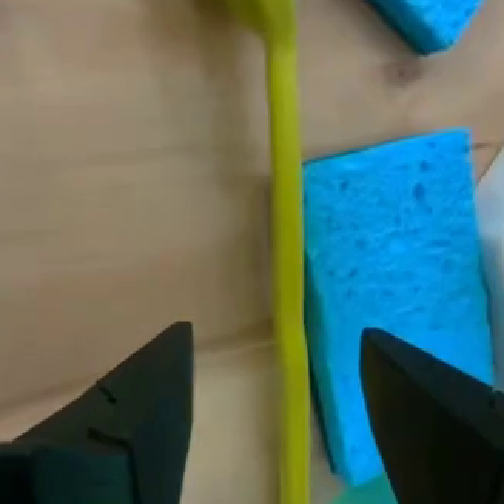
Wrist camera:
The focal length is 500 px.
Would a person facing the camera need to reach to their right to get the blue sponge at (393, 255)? No.
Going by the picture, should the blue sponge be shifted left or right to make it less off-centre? Left.
